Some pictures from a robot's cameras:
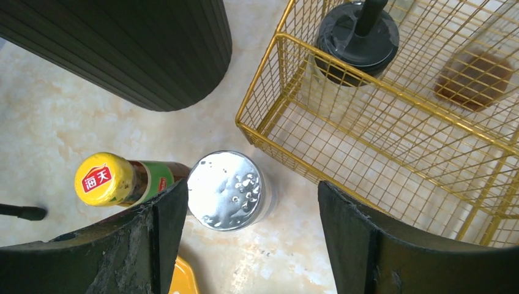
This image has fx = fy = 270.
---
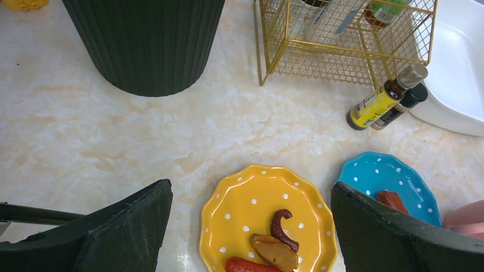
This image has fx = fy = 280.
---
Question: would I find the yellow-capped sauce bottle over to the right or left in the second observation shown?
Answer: right

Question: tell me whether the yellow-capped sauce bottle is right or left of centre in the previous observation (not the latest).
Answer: left

